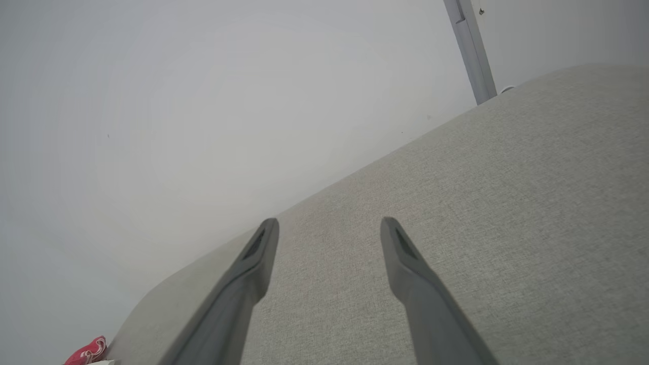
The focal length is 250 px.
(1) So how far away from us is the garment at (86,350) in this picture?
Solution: approximately 0.488 m
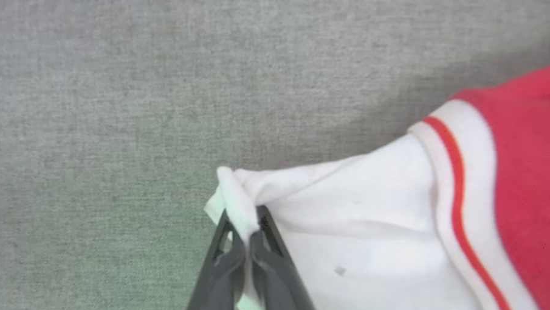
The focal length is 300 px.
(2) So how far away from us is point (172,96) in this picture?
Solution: approximately 0.114 m
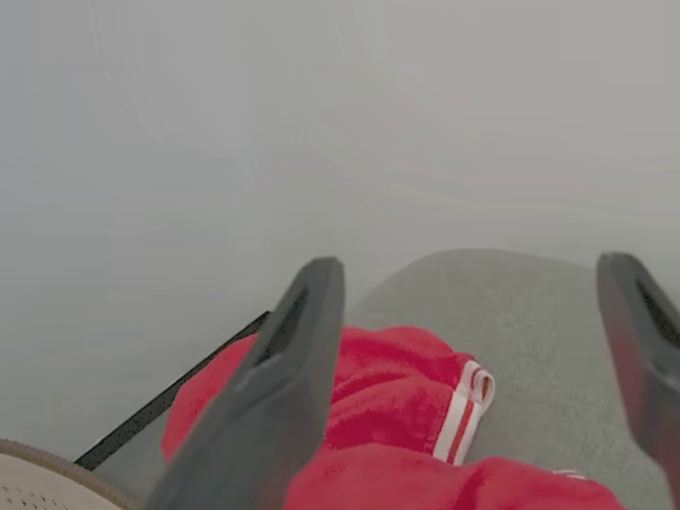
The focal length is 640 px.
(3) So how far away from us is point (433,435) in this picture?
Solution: approximately 0.288 m
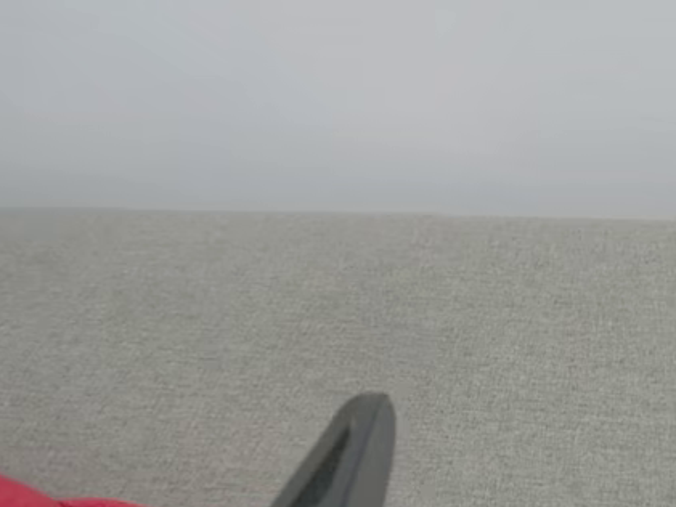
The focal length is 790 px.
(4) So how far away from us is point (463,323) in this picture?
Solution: approximately 0.370 m
